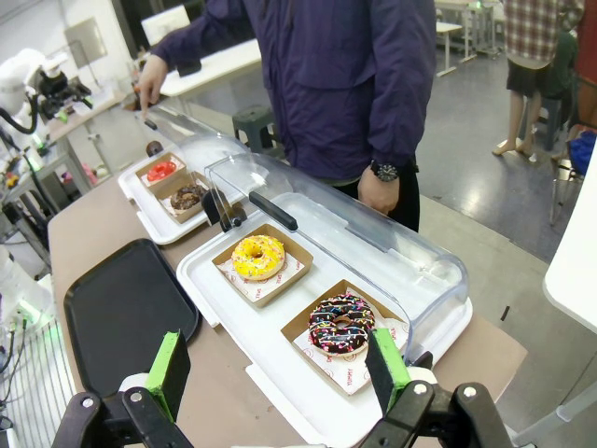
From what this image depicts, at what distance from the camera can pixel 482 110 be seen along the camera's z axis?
263.9 cm

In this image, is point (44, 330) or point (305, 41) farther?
point (44, 330)

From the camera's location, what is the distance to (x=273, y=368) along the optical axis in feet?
1.494

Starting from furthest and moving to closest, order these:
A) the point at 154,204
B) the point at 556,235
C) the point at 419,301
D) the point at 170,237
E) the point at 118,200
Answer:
the point at 556,235 → the point at 118,200 → the point at 154,204 → the point at 170,237 → the point at 419,301

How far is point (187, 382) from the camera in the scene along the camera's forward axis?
1.527 feet

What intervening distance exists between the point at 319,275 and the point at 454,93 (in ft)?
10.472

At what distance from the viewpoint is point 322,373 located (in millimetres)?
431

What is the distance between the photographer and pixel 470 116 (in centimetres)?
260.2

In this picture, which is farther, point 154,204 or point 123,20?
point 123,20

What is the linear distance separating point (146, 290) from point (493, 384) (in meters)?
0.629

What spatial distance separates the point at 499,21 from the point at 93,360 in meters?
5.319

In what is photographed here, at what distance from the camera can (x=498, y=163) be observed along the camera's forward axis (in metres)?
2.045

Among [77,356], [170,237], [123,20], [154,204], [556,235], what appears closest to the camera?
[77,356]

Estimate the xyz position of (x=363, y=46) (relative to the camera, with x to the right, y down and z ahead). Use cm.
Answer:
(11.2, -32.1, 52.2)

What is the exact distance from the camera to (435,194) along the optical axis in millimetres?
1938

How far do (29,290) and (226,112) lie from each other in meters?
3.069

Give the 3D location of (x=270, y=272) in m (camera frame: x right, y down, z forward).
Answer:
(-0.049, 0.070, 0.570)

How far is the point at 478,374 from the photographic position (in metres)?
0.393

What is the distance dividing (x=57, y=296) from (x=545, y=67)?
2.613 meters

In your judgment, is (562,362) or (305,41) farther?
(562,362)

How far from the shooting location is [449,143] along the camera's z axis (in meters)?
2.338

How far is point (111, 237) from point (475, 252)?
1568 mm

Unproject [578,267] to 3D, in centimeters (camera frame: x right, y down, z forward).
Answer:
(50.6, 6.6, 46.0)
